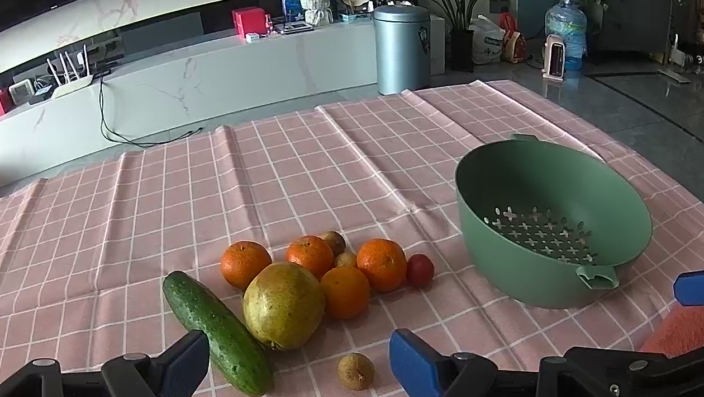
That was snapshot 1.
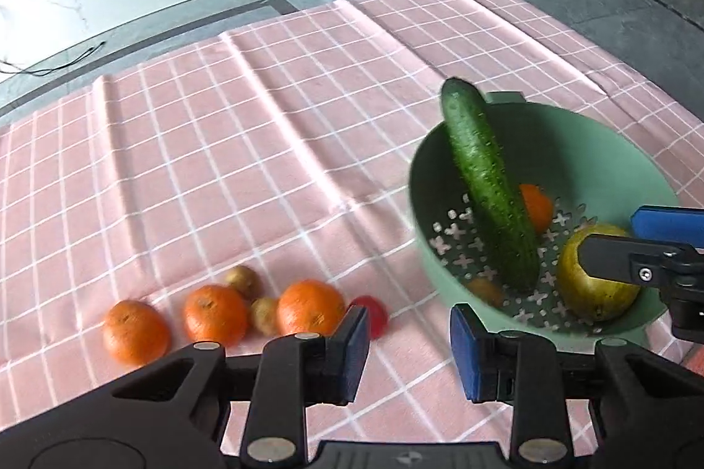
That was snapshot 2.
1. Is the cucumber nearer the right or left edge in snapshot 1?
left
